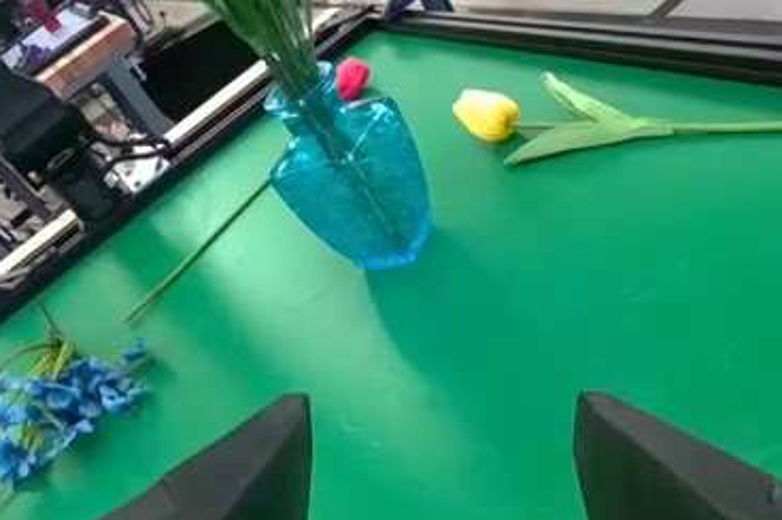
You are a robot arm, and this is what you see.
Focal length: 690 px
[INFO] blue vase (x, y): (351, 177)
